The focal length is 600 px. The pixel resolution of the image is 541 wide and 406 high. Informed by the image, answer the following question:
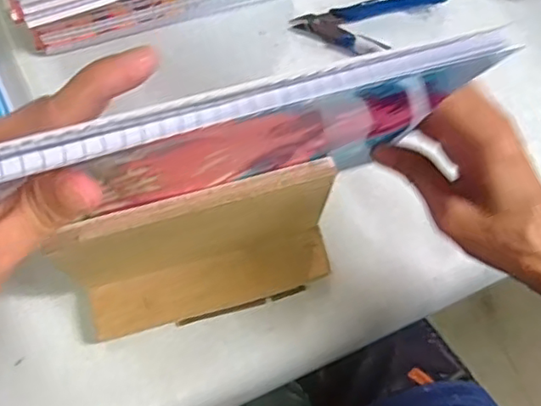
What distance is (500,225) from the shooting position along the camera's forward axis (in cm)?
28.9

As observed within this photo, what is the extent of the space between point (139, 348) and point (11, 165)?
23.5 centimetres

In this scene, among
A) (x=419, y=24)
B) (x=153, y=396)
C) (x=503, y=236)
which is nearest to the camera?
(x=503, y=236)

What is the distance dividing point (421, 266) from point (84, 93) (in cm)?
28.0

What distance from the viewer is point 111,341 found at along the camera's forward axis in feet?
1.27

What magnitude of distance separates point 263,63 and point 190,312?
19.5 cm

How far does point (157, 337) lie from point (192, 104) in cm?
23.6

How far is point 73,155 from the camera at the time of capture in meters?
0.18

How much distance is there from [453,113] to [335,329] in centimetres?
18.2

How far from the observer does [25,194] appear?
204mm

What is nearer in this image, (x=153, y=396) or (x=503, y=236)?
(x=503, y=236)

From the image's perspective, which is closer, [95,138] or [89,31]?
[95,138]

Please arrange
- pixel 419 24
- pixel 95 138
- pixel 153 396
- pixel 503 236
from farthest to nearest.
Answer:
pixel 419 24, pixel 153 396, pixel 503 236, pixel 95 138

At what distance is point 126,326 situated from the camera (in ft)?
1.26

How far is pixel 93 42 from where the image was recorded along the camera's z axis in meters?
0.45

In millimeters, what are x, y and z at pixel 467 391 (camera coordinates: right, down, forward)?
(174, 167, 531)

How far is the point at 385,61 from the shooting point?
0.21m

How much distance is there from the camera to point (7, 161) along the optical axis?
177 mm

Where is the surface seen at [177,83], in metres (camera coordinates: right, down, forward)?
(-0.069, -0.089, 0.445)

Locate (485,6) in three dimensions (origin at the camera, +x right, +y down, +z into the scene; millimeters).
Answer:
(171, -156, 478)

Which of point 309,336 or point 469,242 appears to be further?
point 309,336

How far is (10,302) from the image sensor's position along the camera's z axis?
38.7 centimetres

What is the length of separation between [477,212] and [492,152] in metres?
0.03
